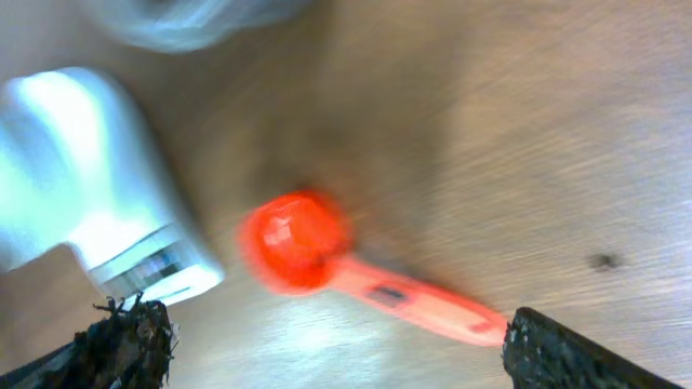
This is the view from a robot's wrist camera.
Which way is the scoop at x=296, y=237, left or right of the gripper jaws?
Going by the photo, left.
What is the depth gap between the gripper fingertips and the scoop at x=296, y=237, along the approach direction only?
The scoop at x=296, y=237 is 109 mm ahead.
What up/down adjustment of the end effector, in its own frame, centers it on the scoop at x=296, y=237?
Move 40 mm down.
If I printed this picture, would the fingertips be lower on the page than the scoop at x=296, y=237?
Yes.
